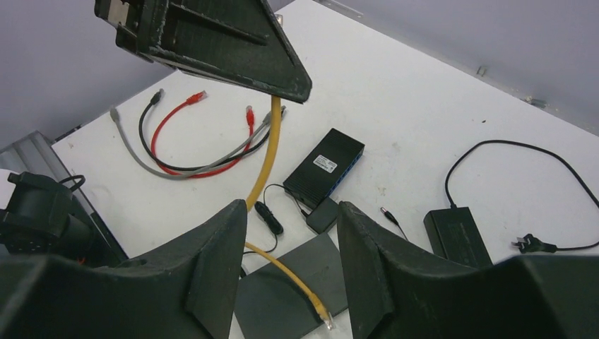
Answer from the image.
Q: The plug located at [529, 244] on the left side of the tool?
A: no
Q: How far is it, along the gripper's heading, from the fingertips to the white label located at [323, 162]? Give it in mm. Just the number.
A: 249
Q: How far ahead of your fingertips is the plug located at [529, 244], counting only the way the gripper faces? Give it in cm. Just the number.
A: 10.8
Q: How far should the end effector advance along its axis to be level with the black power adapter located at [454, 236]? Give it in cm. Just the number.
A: 11.4
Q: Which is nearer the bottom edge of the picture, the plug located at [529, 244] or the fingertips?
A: the plug located at [529, 244]
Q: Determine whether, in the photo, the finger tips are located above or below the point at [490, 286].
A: above
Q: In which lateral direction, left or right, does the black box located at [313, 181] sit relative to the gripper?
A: right
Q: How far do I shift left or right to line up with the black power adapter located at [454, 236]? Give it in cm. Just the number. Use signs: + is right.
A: +21.7
